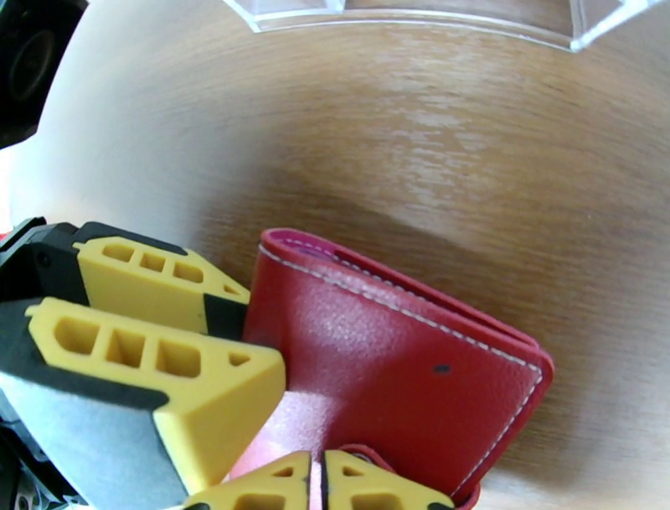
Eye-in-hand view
The horizontal and vertical correction to target the card holder at x=394, y=352 is 0.4 in to the right and 1.4 in up.
The card holder at x=394, y=352 is at a depth of 2.9 in.
